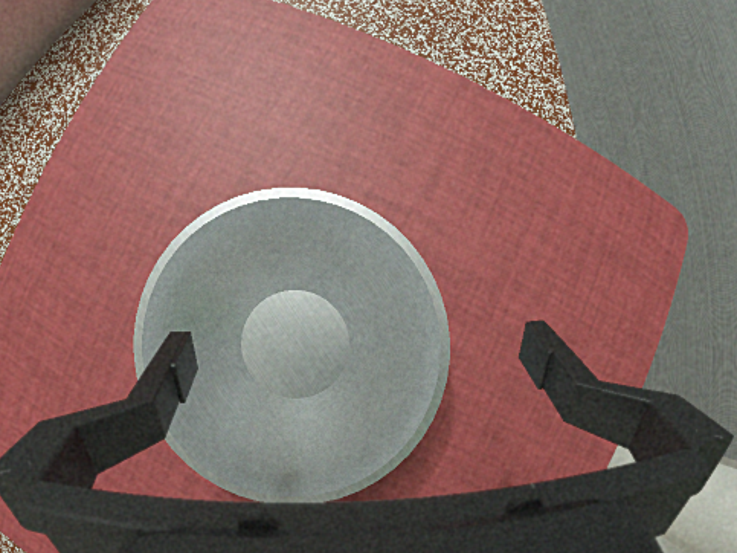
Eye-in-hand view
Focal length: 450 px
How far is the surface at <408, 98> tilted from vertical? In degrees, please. 90°
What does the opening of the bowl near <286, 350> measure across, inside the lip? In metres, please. 0.113 metres
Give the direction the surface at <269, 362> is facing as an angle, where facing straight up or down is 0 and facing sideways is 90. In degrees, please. 0°
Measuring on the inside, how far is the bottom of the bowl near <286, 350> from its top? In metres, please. 0.036 metres
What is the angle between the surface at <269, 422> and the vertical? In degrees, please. 48°
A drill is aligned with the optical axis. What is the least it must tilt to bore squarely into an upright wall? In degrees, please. 83°
